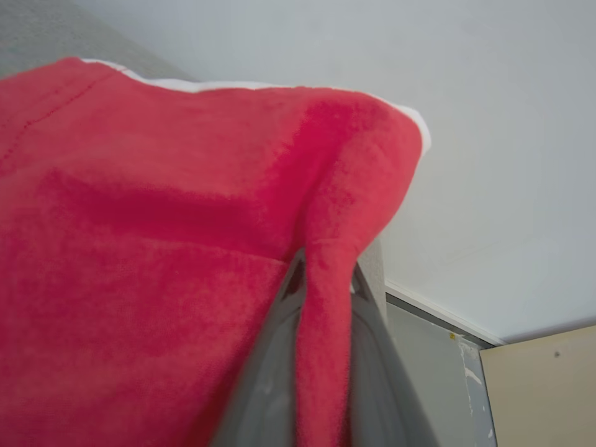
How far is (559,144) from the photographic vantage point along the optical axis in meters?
0.348

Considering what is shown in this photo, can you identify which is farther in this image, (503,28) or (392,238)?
(392,238)

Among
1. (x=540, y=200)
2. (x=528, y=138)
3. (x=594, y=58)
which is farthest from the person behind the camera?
(x=540, y=200)

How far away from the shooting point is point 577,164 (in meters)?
0.359

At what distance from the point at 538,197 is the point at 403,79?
0.888 feet

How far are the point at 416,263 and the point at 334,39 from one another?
1.308 ft

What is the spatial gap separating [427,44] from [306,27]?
12.7 centimetres

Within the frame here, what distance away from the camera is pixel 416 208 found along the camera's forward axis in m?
0.465

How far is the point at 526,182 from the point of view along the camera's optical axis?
15.47 inches

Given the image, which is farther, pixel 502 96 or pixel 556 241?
pixel 556 241

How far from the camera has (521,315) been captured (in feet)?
2.012

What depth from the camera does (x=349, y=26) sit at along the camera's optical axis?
1.036 feet

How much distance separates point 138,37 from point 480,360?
94.6cm

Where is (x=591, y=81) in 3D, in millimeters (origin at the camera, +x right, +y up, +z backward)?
(318, 157, -293)

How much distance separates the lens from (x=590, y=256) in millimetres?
459

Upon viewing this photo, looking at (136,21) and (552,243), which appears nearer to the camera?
(136,21)

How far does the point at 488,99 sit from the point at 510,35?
0.215ft

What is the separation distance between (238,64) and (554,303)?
2.430 feet

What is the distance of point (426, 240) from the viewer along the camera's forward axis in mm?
508

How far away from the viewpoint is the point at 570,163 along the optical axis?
36.1cm

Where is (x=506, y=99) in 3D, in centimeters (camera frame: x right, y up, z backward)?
(23.9, 14.4, -32.8)

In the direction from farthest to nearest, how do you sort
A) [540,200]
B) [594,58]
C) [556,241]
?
[556,241] → [540,200] → [594,58]

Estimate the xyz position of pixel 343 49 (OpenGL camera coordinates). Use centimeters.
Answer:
(5.0, 18.6, -33.3)
